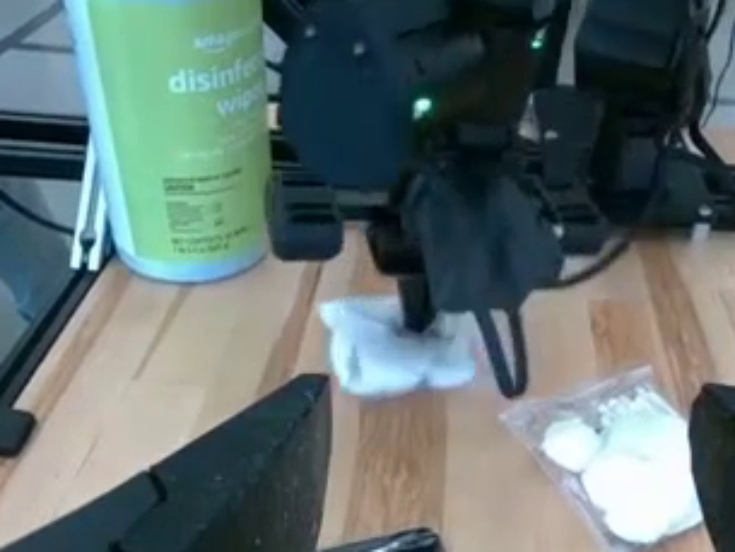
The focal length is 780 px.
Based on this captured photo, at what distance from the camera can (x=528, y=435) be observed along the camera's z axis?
418mm

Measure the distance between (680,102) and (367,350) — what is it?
0.28 m

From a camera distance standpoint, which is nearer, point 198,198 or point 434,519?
point 434,519

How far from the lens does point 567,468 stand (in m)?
0.40

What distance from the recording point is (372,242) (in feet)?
1.32

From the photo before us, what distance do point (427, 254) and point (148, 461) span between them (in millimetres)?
180

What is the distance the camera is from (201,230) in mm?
499

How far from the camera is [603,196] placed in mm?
575

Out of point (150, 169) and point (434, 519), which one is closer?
point (434, 519)

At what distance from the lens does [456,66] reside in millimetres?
292

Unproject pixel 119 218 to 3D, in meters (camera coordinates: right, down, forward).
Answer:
(-0.155, -0.037, 0.509)

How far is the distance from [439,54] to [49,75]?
117.17 inches

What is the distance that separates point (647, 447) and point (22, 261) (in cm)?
120.0

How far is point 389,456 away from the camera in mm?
407

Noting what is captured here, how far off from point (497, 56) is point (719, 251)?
32.4 cm

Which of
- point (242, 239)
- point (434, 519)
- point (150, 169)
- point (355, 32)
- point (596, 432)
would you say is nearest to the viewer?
point (355, 32)

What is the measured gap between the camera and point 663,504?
0.38 metres

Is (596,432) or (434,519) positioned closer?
(434,519)

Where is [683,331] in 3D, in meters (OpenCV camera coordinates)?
(0.203, 0.036, 0.487)

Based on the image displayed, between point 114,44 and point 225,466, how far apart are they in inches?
15.68

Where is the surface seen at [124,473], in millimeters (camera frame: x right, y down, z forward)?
(-119, 98, 398)

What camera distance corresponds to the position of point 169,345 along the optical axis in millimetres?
476

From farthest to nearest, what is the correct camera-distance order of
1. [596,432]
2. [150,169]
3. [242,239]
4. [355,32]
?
[242,239] > [150,169] > [596,432] > [355,32]
